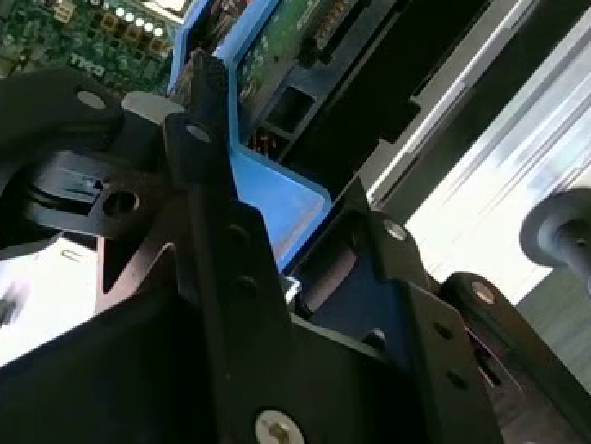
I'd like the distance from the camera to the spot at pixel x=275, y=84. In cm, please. 13.4
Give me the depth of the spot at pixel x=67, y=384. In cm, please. 6.5
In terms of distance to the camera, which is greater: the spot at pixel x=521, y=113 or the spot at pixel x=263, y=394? spot at pixel x=521, y=113
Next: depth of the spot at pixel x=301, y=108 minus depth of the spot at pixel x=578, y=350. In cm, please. -188.4
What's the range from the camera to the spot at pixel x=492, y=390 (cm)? 11.5
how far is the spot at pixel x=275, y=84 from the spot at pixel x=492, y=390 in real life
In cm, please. 7.0
